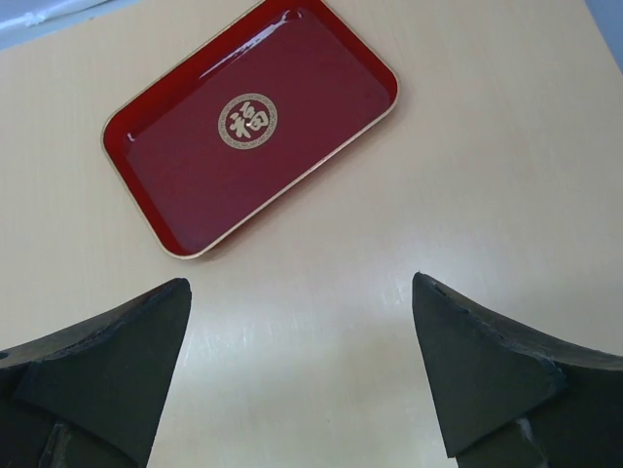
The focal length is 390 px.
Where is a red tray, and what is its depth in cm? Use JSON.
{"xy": [286, 87], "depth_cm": 34.4}
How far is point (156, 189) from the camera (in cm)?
34.0
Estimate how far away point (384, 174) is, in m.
0.312
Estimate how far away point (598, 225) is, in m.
0.276
